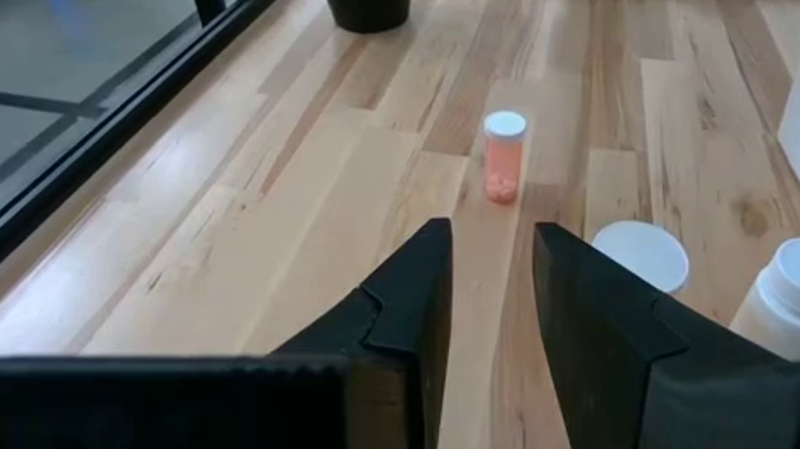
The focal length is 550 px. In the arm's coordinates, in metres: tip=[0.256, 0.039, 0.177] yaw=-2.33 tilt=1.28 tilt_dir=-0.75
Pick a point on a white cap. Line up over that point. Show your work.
White cap: pixel (636, 243)
Going straight down, the gripper lands: below the picture
Error right in the picture ≈ 0.076 m
Error up in the picture ≈ 0.112 m
Picture right, in the arm's axes = (cos(yaw), sin(yaw)) = (cos(-2.33), sin(-2.33)) = (-0.688, -0.725)
Picture up, in the arm's axes = (-sin(yaw), cos(yaw)) = (0.725, -0.688)
Move = error right × picture right + error up × picture up = 0.076 × (-0.688, -0.725) + 0.112 × (0.725, -0.688) = (0.029, -0.132) m
New position = tip + move = (0.256, 0.039) + (0.029, -0.132) = (0.285, -0.093) m
Distance to move = √(0.029² + (-0.132)²) = 0.135 m
Lined up to begin with (within 0.02 m)? 0.135 ≥ 0.02, so no
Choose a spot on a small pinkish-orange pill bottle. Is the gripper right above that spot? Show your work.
Small pinkish-orange pill bottle: pixel (504, 124)
Going straight down, the gripper lands: below the picture
Error right in the picture ≈ 0.019 m
Error up in the picture ≈ 0.214 m
Picture right, in the arm's axes = (cos(yaw), sin(yaw)) = (cos(-2.33), sin(-2.33)) = (-0.688, -0.725)
Picture up, in the arm's axes = (-sin(yaw), cos(yaw)) = (0.725, -0.688)
Move = error right × picture right + error up × picture up = 0.019 × (-0.688, -0.725) + 0.214 × (0.725, -0.688) = (0.142, -0.161) m
New position = tip + move = (0.256, 0.039) + (0.142, -0.161) = (0.398, -0.122) m
Distance to move = √(0.142² + (-0.161)²) = 0.215 m
Lined up (within 0.02 m)? 0.215 ≥ 0.02, so no
